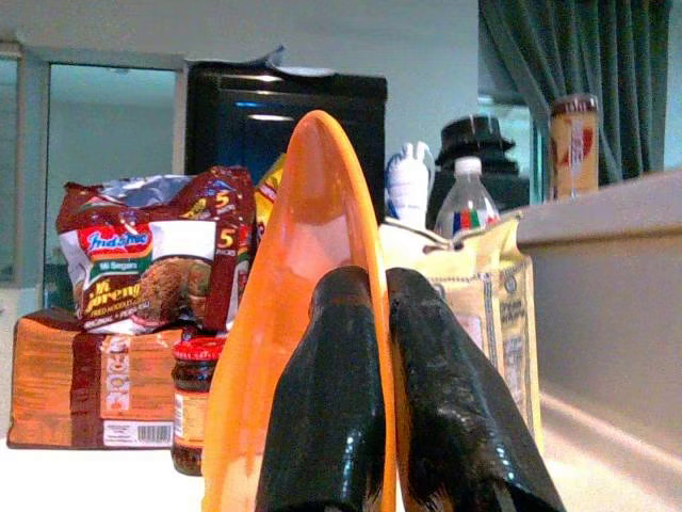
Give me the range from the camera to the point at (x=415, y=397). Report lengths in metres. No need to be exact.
0.06
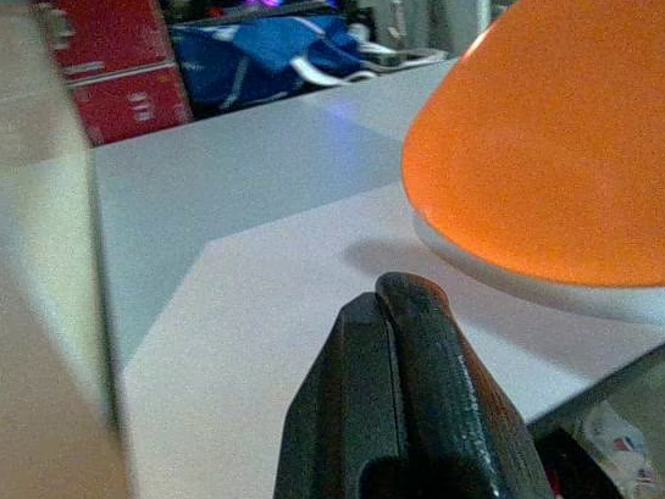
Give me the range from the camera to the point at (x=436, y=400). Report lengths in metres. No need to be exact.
0.06
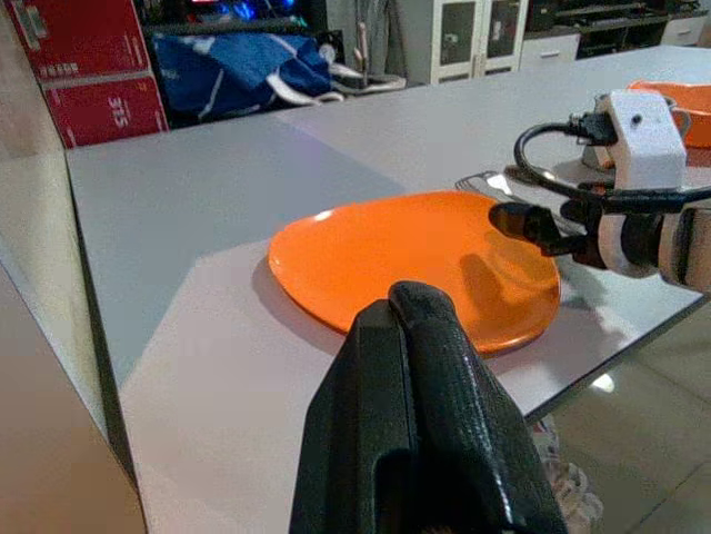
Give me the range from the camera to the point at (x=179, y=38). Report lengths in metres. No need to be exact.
0.81
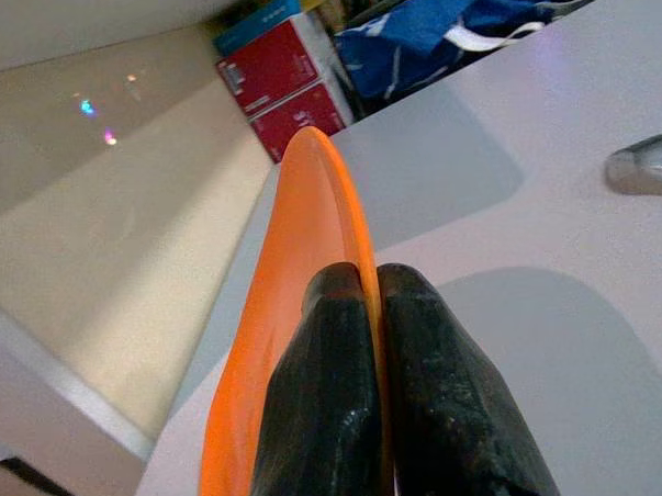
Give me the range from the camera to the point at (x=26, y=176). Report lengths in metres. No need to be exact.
0.34
